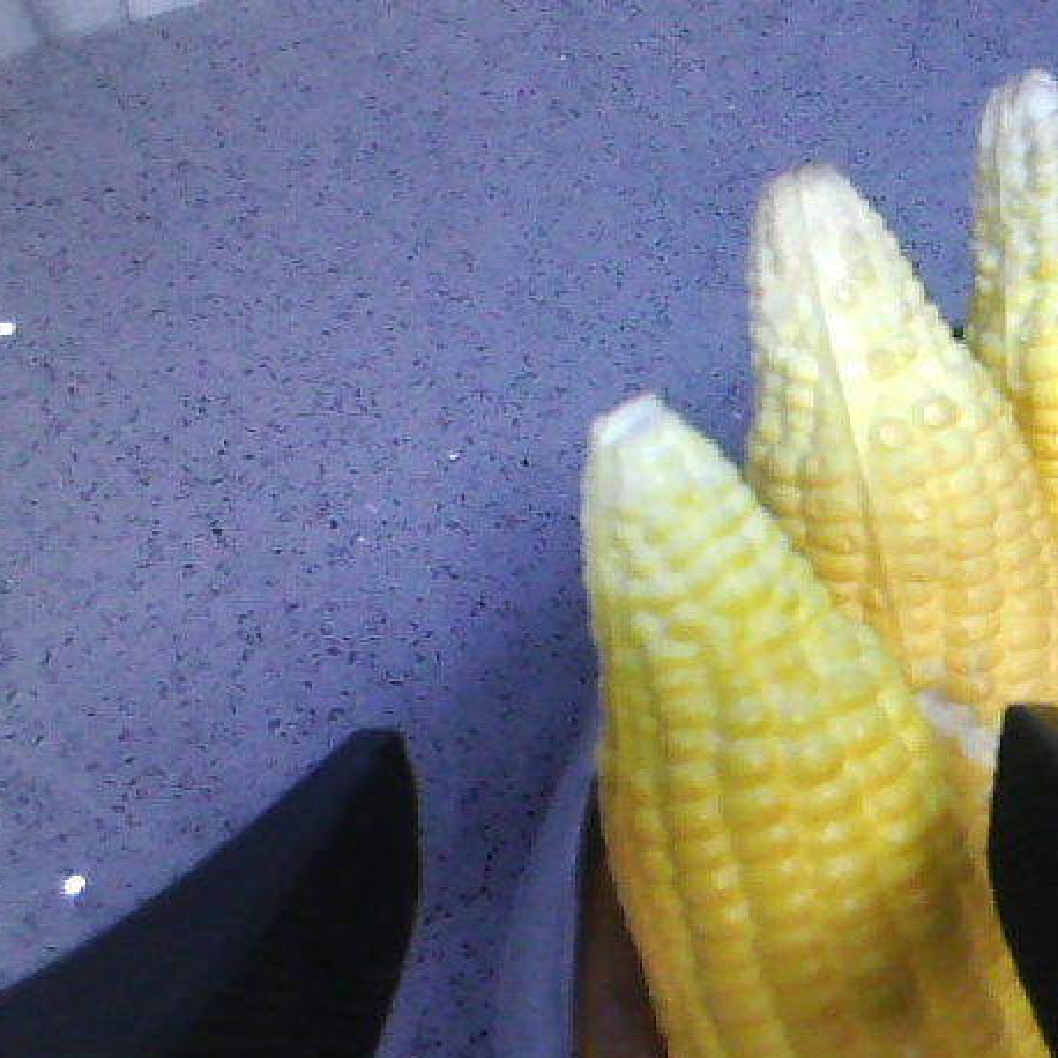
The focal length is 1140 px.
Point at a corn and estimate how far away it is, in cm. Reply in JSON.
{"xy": [805, 895], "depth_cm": 11.9}
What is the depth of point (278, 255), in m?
0.360
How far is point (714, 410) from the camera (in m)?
0.356
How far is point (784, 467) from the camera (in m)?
0.157
